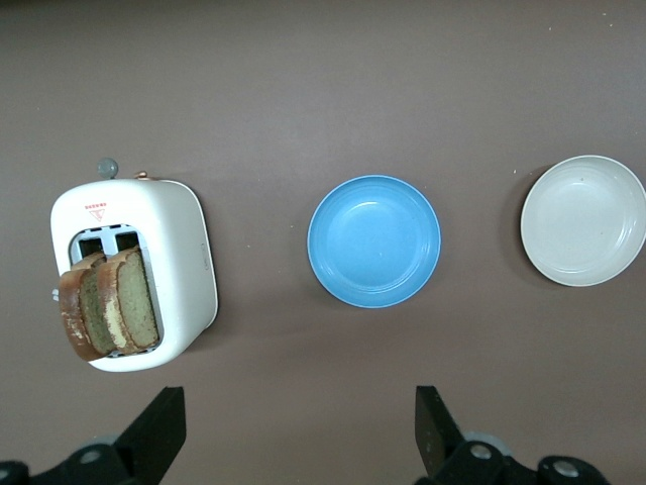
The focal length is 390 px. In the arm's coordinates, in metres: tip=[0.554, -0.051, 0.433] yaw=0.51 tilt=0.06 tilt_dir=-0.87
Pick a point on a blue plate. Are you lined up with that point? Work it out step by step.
Blue plate: at (373, 236)
Spot straight below the gripper: (316, 246)
Error right in the picture: about 0.088 m
Error up in the picture: about 0.012 m
Picture right, in the arm's axes = (cos(yaw), sin(yaw)) = (cos(0.51), sin(0.51)) = (0.873, 0.488)
Picture up, in the arm's axes = (-sin(yaw), cos(yaw)) = (-0.488, 0.873)
Move = error right * picture right + error up * picture up = 0.088 * (0.873, 0.488) + 0.012 * (-0.488, 0.873) = (0.071, 0.053) m
Goal = tip + move = (0.554, -0.051) + (0.071, 0.053) = (0.625, 0.002) m
Length of the move = sqrt(0.071^2 + 0.053^2) = 0.089 m
Lined up (within 0.02 m)? 0.089 >= 0.02, so no
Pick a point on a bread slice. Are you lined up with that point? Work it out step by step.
Bread slice: at (122, 283)
Spot straight below the gripper: (316, 246)
Error right in the picture: about -0.195 m
Error up in the picture: about -0.004 m
Picture right, in the arm's axes = (cos(yaw), sin(yaw)) = (cos(0.51), sin(0.51)) = (0.873, 0.488)
Picture up, in the arm's axes = (-sin(yaw), cos(yaw)) = (-0.488, 0.873)
Move = error right * picture right + error up * picture up = -0.195 * (0.873, 0.488) + (-0.004) * (-0.488, 0.873) = (-0.168, -0.099) m
Goal = tip + move = (0.554, -0.051) + (-0.168, -0.099) = (0.386, -0.150) m
Length of the move = sqrt((-0.168)^2 + (-0.099)^2) = 0.195 m
Lined up (within 0.02 m)? 0.195 >= 0.02, so no
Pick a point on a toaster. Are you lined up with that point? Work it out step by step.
Toaster: at (111, 216)
Spot straight below the gripper: (316, 246)
Error right in the picture: about -0.224 m
Error up in the picture: about 0.061 m
Picture right, in the arm's axes = (cos(yaw), sin(yaw)) = (cos(0.51), sin(0.51)) = (0.873, 0.488)
Picture up, in the arm's axes = (-sin(yaw), cos(yaw)) = (-0.488, 0.873)
Move = error right * picture right + error up * picture up = -0.224 * (0.873, 0.488) + 0.061 * (-0.488, 0.873) = (-0.225, -0.056) m
Goal = tip + move = (0.554, -0.051) + (-0.225, -0.056) = (0.329, -0.107) m
Length of the move = sqrt((-0.225)^2 + (-0.056)^2) = 0.232 m
Lined up (within 0.02 m)? 0.232 >= 0.02, so no
